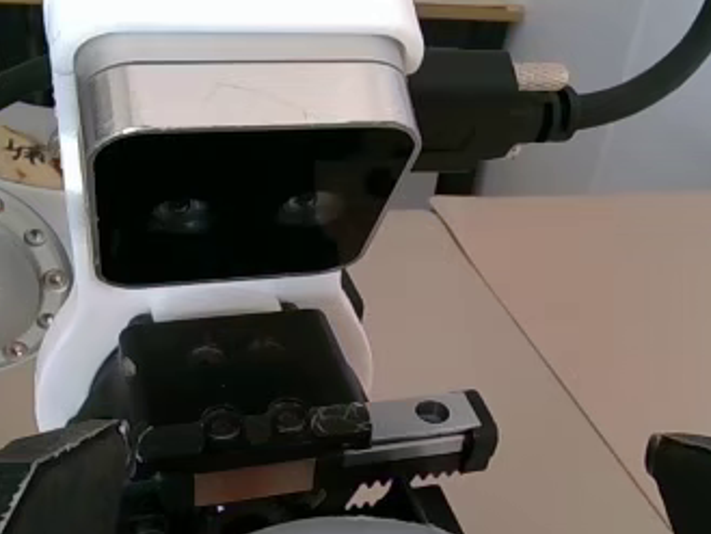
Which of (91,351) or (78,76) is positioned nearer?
(78,76)

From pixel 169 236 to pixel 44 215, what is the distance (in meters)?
0.093

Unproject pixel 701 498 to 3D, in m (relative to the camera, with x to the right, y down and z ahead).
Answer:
(0.037, 0.025, 0.091)

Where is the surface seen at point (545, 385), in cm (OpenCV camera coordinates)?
(11.1, 7.0, 49.7)

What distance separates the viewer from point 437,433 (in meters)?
0.140

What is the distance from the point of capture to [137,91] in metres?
0.102

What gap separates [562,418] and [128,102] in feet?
1.341

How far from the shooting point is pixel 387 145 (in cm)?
11.3

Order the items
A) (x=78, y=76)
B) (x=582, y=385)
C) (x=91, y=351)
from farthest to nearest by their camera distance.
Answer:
(x=582, y=385) > (x=91, y=351) > (x=78, y=76)

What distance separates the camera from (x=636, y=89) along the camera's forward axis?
0.141 meters

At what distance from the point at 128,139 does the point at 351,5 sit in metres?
0.034

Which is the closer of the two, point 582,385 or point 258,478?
point 258,478

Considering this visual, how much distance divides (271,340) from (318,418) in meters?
0.018

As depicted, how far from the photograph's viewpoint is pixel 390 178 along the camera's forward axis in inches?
4.71

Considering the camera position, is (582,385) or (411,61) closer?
(411,61)

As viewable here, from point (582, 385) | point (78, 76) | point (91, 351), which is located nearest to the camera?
point (78, 76)

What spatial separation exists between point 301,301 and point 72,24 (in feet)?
0.210

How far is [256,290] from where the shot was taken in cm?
14.5

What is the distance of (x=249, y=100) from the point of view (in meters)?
0.105

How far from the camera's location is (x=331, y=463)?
0.132m

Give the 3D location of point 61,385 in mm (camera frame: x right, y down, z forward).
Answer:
(-53, 21, 150)

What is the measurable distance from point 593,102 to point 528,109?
0.037 ft

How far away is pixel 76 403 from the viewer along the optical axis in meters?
0.150
